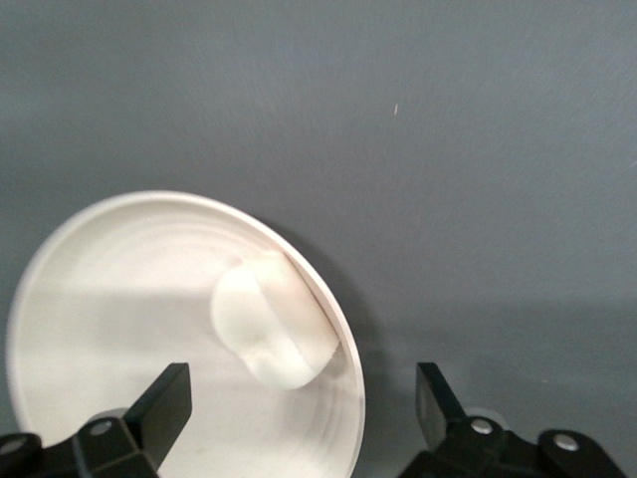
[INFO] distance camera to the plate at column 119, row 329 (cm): 22
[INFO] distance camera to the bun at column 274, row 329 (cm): 20
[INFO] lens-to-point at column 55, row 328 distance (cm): 22
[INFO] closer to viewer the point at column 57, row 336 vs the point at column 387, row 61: point at column 387, row 61
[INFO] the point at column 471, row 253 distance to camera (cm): 19
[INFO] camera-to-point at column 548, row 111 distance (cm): 18
